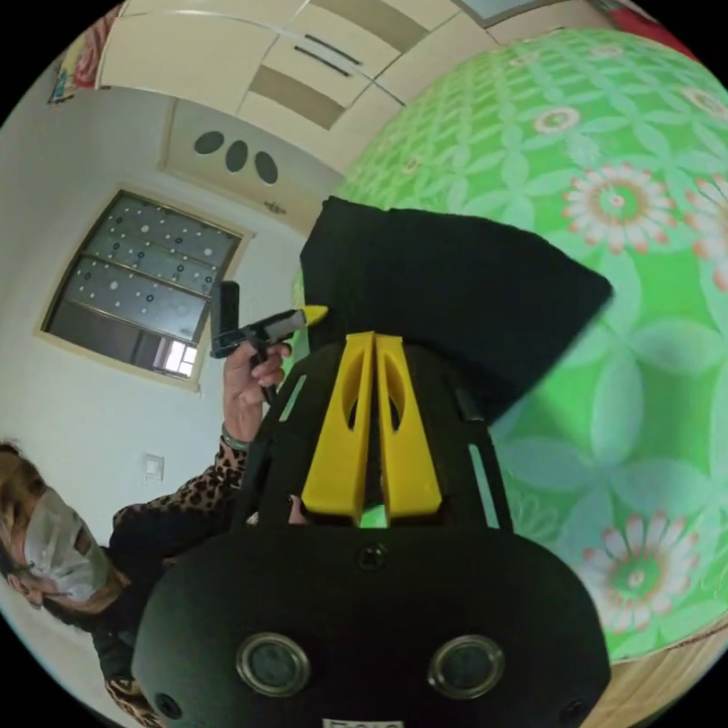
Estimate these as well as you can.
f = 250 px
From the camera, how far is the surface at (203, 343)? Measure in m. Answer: around 1.80 metres
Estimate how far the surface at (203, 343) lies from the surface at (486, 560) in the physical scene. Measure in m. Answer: around 2.23 metres
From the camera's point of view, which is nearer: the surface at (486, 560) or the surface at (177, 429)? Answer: the surface at (486, 560)
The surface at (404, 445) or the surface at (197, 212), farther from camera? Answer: the surface at (197, 212)
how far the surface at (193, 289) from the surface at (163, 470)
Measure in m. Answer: around 1.50 metres
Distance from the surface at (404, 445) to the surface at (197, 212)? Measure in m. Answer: around 2.79 metres
